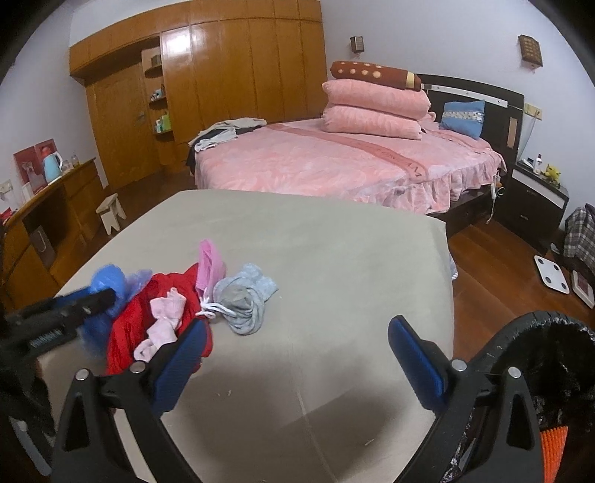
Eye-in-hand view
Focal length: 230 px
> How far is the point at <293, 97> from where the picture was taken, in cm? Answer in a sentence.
Along the camera's viewing axis, the point at <293, 97> is 275.4 centimetres out.
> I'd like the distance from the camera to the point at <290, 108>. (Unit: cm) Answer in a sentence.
From where the picture was taken, the point at <290, 108> is about 283.4 centimetres away.
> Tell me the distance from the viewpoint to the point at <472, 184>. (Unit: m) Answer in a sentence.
The depth of the point at <472, 184> is 0.935 metres.
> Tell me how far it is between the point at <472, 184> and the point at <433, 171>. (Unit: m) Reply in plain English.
Straight-line distance, the point at <472, 184> to the point at <433, 171>: 0.449 metres.
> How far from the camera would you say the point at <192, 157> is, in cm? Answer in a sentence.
The z-distance from the camera to the point at <192, 157> is 147.2 centimetres.
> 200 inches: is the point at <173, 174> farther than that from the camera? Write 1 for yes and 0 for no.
0
